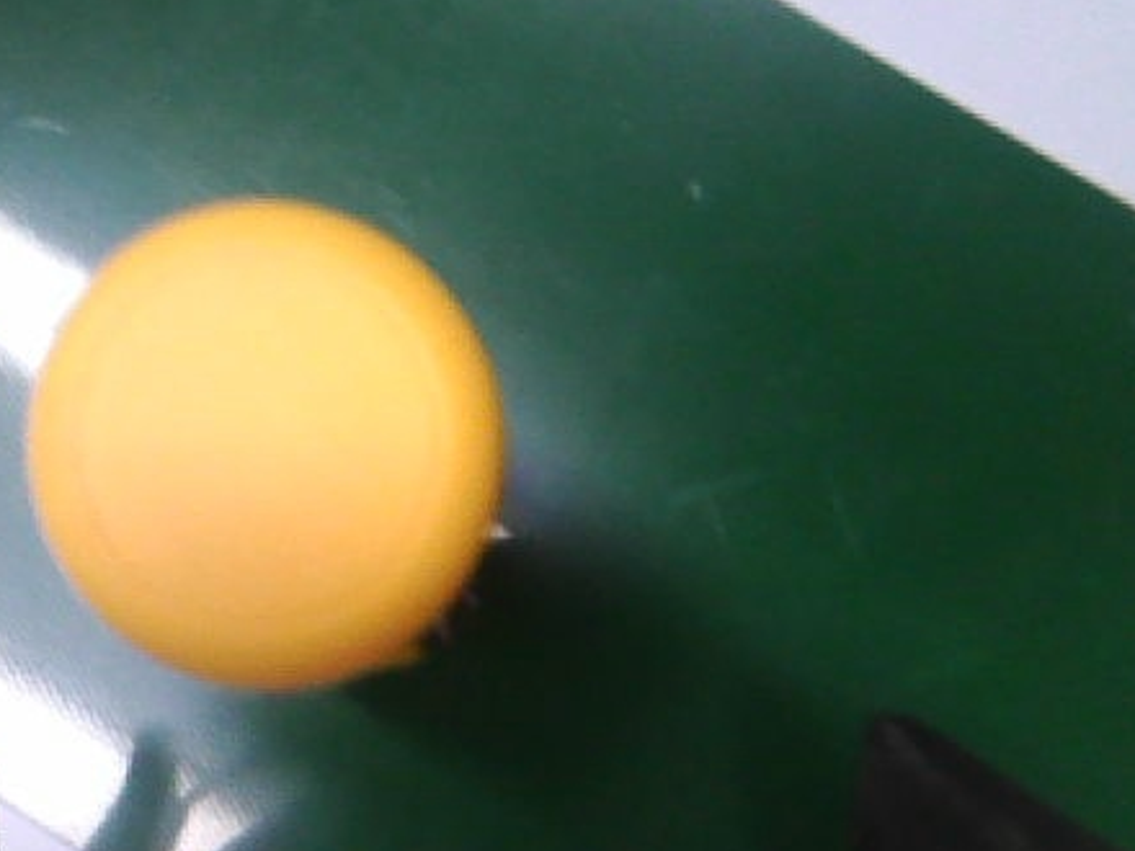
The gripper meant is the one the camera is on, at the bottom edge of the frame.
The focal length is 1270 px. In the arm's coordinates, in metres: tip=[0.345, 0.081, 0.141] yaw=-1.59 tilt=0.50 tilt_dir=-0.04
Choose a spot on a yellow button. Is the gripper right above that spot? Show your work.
Yellow button: at (269, 437)
Going straight down, the gripper lands at: (436, 783)
Gap right in the picture ~ -0.012 m
Gap up in the picture ~ 0.030 m
Picture right, in the arm's axes = (cos(yaw), sin(yaw)) = (cos(-1.59), sin(-1.59)) = (-0.019, -1.000)
Picture up, in the arm's axes = (-sin(yaw), cos(yaw)) = (1.000, -0.019)
Move = gap right * picture right + gap up * picture up = -0.012 * (-0.019, -1.000) + 0.030 * (1.000, -0.019) = (0.030, 0.011) m
Goal = tip + move = (0.345, 0.081) + (0.030, 0.011) = (0.375, 0.092) m
Distance to move = sqrt(0.030**2 + 0.011**2) = 0.032 m
Lined up (within 0.02 m)? 0.032 >= 0.02, so no
